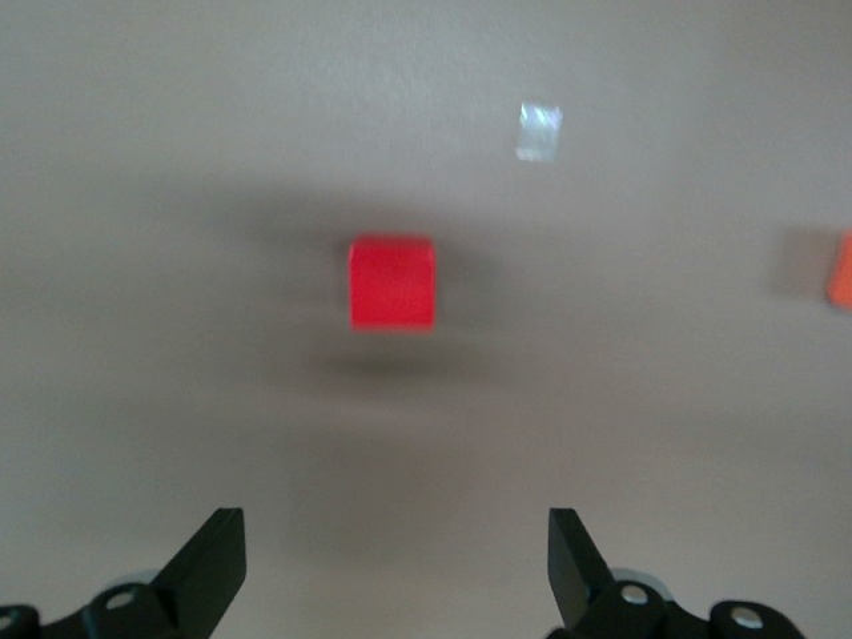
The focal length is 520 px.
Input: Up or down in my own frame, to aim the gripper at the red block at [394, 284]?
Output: up
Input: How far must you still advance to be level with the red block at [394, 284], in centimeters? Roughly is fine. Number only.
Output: 14
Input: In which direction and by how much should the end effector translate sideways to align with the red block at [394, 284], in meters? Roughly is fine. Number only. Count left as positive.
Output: 0.01
